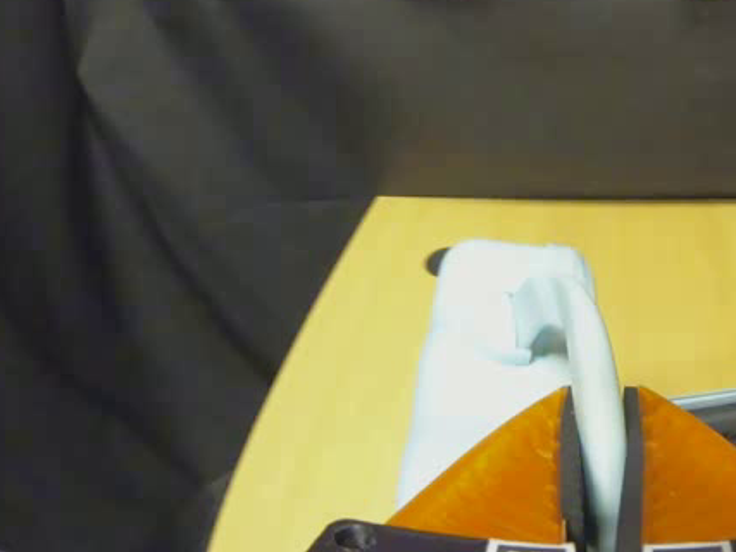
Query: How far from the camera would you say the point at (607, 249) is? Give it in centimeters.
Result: The point at (607, 249) sits about 60.9 cm away.
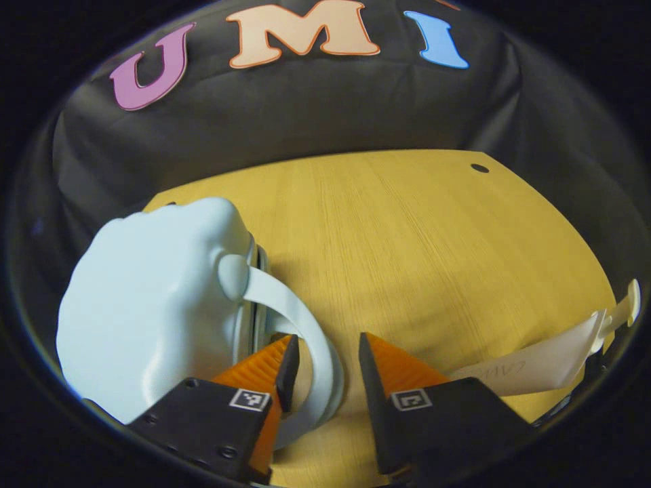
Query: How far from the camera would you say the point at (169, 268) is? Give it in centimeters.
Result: The point at (169, 268) sits about 10.9 cm away.
